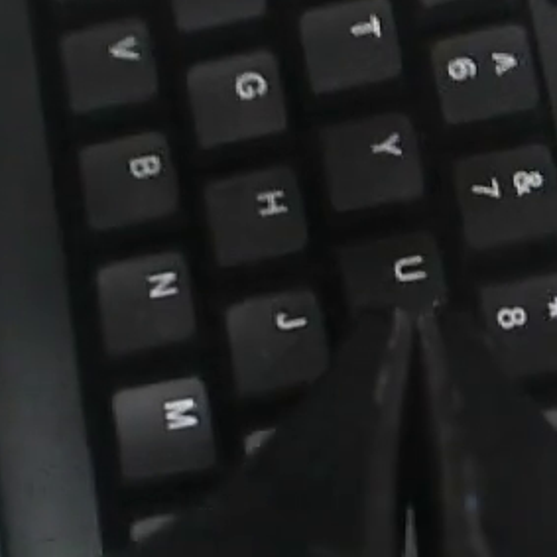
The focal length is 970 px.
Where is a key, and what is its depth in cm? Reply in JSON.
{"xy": [146, 292], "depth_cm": 14.6}
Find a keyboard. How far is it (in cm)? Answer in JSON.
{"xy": [258, 32], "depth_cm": 15.0}
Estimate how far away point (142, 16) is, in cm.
15.3
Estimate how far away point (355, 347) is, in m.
0.102
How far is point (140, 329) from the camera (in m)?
0.146
